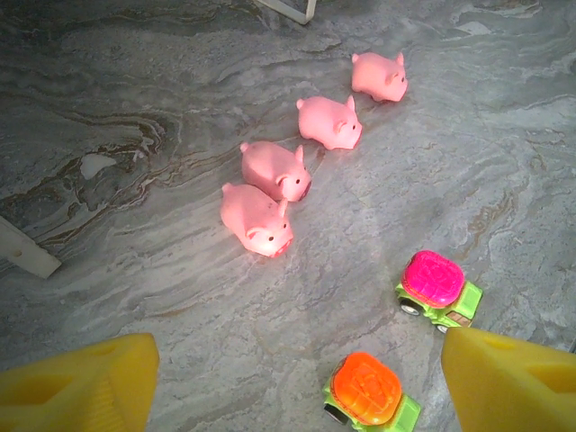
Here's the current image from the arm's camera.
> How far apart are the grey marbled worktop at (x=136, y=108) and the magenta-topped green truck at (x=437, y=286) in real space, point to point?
approx. 0.232 meters
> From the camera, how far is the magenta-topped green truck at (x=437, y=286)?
approx. 0.185 meters
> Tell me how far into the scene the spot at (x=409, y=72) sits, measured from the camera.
approx. 0.306 meters
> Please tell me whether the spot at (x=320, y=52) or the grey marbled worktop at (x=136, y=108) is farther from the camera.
the spot at (x=320, y=52)
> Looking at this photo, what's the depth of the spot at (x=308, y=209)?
approx. 0.234 meters
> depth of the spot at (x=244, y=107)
approx. 0.266 meters
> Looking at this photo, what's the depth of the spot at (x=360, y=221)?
approx. 0.235 meters
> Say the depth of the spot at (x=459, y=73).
approx. 0.313 meters
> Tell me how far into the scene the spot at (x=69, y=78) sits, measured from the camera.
approx. 0.259 meters
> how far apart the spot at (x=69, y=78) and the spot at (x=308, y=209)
approx. 0.203 meters
